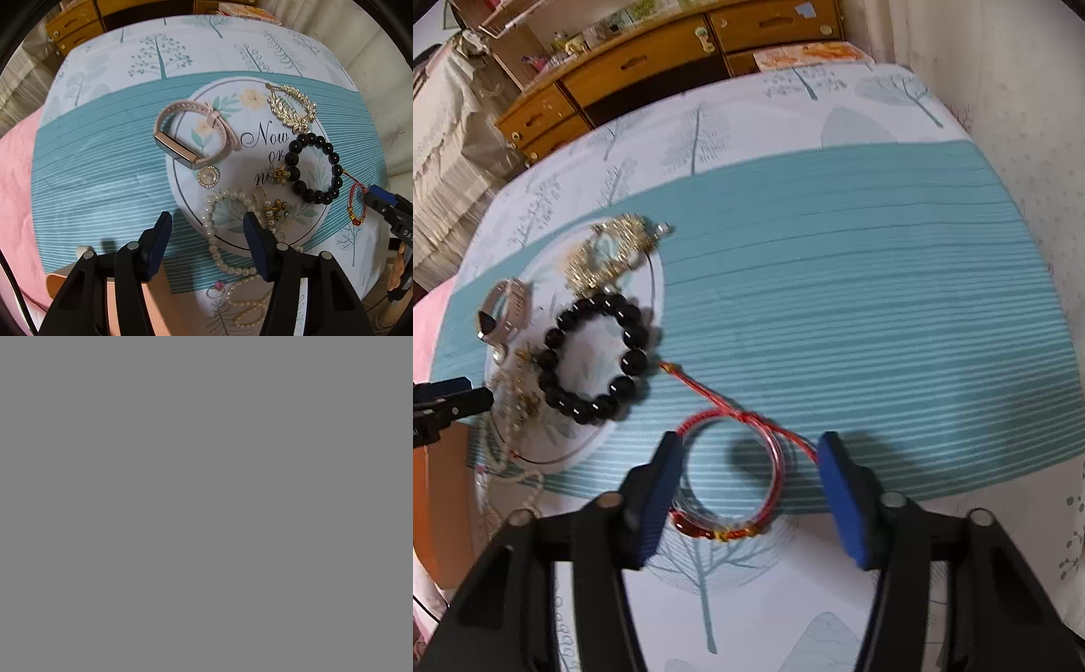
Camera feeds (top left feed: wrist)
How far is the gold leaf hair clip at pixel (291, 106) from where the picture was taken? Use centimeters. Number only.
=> 16.7
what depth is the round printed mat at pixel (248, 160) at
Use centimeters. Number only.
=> 14.9
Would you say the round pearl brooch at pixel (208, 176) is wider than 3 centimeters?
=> no
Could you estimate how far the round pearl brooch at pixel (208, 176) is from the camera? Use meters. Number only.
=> 0.143
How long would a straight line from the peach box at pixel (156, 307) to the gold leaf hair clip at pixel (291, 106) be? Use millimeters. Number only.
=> 246
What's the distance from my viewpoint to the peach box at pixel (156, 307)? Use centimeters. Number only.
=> 7.5
